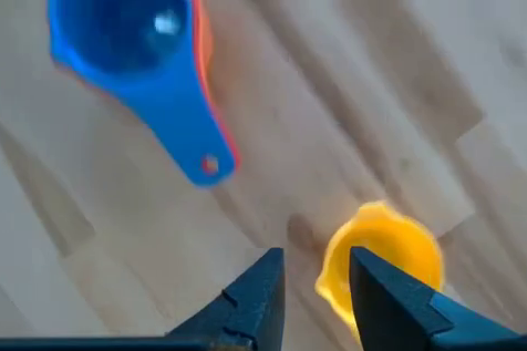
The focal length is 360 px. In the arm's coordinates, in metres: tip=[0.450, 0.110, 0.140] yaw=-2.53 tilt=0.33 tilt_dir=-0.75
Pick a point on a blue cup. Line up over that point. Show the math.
Blue cup: pixel (131, 45)
Where the gripper would land: (316, 218)
Gap right in the image ~ -0.107 m
Gap up in the image ~ 0.103 m
Image right, in the arm's axes = (cos(yaw), sin(yaw)) = (cos(-2.53), sin(-2.53)) = (-0.819, -0.574)
Image up, in the arm's axes = (-sin(yaw), cos(yaw)) = (0.574, -0.819)
Move = gap right * image right + gap up * image up = -0.107 * (-0.819, -0.574) + 0.103 * (0.574, -0.819) = (0.147, -0.023) m
Target = tip + move = (0.450, 0.110) + (0.147, -0.023) = (0.597, 0.087) m
Distance to move = sqrt(0.147**2 + (-0.023)**2) = 0.149 m
Lined up before moving (within 0.02 m)? 0.149 >= 0.02, so no
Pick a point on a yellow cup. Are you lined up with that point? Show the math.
Yellow cup: pixel (413, 246)
Where the gripper would land: (316, 218)
Gap right in the image ~ 0.063 m
Gap up in the image ~ -0.016 m
Image right, in the arm's axes = (cos(yaw), sin(yaw)) = (cos(-2.53), sin(-2.53)) = (-0.819, -0.574)
Image up, in the arm's axes = (-sin(yaw), cos(yaw)) = (0.574, -0.819)
Move = gap right * image right + gap up * image up = 0.063 * (-0.819, -0.574) + (-0.016) * (0.574, -0.819) = (-0.061, -0.023) m
Target = tip + move = (0.450, 0.110) + (-0.061, -0.023) = (0.389, 0.087) m
Distance to move = sqrt((-0.061)**2 + (-0.023)**2) = 0.065 m
Lined up (within 0.02 m)? 0.065 >= 0.02, so no
